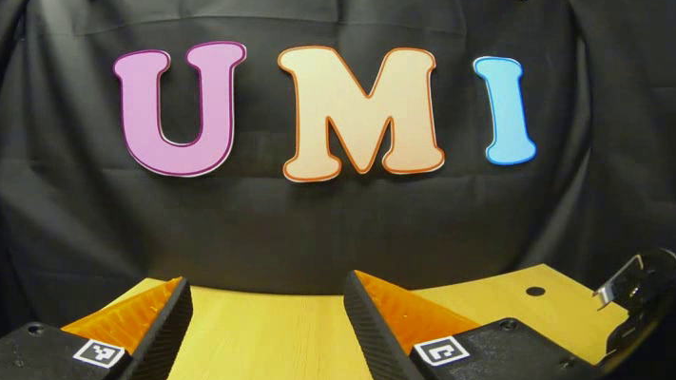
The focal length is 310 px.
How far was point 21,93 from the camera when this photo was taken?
1.310 ft

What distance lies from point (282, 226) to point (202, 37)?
0.492 m

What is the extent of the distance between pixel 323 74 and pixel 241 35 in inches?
7.80

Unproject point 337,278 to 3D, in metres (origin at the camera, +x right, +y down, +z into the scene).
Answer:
(0.006, 0.237, 0.690)

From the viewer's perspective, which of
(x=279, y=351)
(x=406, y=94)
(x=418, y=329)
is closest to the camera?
(x=418, y=329)

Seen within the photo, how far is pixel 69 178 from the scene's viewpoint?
49.6cm

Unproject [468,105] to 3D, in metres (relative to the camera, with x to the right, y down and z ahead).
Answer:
(0.310, -0.202, 0.636)

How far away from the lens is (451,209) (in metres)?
0.677

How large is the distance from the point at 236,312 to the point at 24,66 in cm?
87.6

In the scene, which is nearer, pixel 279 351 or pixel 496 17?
pixel 279 351

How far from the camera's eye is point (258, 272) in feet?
2.151

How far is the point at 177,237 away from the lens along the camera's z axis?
0.599 meters

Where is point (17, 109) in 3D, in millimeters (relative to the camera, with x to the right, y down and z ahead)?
(-770, -189, 402)

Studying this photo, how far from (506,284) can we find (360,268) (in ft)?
1.403

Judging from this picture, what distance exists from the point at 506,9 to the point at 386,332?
36.05 inches

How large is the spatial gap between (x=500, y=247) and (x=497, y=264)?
0.196 ft

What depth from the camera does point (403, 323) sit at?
0.105m

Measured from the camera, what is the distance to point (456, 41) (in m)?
0.603

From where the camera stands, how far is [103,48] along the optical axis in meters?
0.466

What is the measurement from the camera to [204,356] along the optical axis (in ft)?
1.375

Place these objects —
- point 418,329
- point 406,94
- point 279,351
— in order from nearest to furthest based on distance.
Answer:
point 418,329, point 279,351, point 406,94

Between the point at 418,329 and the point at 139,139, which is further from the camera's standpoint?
the point at 139,139
